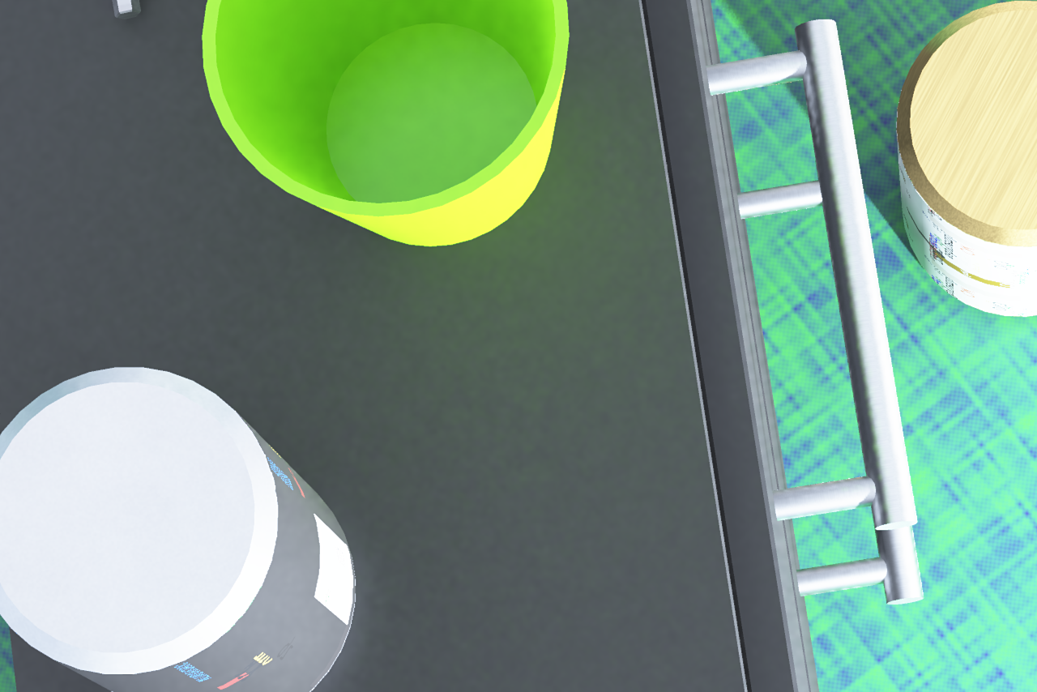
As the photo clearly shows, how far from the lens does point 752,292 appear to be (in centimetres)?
121.2

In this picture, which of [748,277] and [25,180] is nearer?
[25,180]

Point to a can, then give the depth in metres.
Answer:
[166,542], 0.864 metres

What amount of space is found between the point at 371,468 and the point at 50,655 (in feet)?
0.465

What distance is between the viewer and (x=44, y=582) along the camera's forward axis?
86.5 cm

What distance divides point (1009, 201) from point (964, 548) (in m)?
0.140

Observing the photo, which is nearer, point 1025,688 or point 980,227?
point 980,227

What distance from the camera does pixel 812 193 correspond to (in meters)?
1.219

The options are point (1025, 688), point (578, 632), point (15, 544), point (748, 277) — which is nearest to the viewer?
point (15, 544)

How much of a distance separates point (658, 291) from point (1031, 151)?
23.7 centimetres

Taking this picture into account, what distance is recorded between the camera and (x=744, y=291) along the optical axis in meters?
1.113

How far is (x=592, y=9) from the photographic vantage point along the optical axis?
100.4cm

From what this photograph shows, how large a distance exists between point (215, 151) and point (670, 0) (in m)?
0.120

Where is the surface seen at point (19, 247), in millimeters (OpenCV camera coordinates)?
(-123, -24, 1008)

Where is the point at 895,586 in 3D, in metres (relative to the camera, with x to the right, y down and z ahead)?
(0.110, 0.070, 1.193)

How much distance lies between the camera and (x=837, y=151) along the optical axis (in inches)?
42.09

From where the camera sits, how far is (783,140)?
1.312 m

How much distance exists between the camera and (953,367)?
4.238 ft
